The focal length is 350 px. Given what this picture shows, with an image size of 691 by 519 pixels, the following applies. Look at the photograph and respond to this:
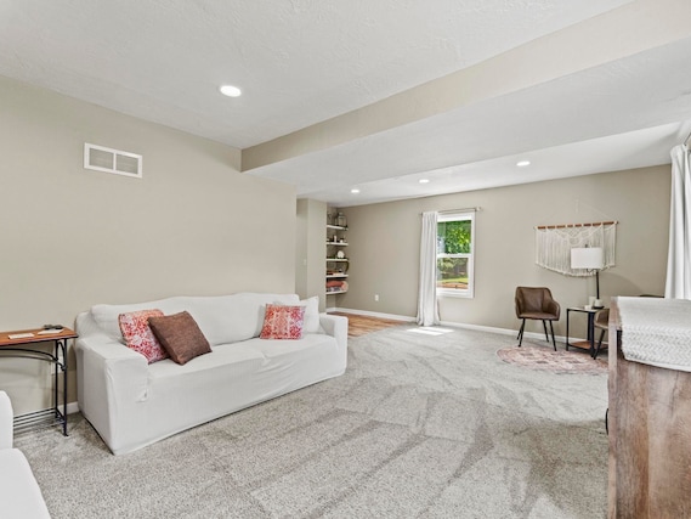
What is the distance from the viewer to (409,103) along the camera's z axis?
8.27 feet

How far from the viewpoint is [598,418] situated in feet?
8.63

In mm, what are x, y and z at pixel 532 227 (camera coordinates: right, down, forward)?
(2934, -497, 5458)

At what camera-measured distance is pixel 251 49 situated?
2.10 m

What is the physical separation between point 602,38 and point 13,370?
166 inches

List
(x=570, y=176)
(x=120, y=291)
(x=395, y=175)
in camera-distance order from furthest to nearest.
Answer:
1. (x=570, y=176)
2. (x=395, y=175)
3. (x=120, y=291)

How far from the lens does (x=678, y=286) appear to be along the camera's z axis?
3.25 m

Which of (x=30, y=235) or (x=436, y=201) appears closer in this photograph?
(x=30, y=235)

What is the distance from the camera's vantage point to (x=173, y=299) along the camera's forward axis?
3214mm

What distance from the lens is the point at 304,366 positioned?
3.18 metres

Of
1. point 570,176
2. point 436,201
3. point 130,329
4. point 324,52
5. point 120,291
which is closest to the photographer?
point 324,52

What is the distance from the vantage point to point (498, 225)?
19.1 ft

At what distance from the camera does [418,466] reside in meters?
2.00

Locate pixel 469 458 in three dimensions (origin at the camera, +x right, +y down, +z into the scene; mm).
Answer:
(739, 1186, 2078)

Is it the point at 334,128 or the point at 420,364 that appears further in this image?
the point at 420,364

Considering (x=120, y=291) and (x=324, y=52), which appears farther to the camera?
(x=120, y=291)

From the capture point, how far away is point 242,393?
2709 mm

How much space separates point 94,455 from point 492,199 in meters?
5.93

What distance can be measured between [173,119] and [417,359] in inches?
143

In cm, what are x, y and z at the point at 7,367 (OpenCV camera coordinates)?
(-238, 76, 249)

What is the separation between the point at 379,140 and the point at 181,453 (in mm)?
2615

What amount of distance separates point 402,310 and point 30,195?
5.87 meters

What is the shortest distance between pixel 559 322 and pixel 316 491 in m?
4.81
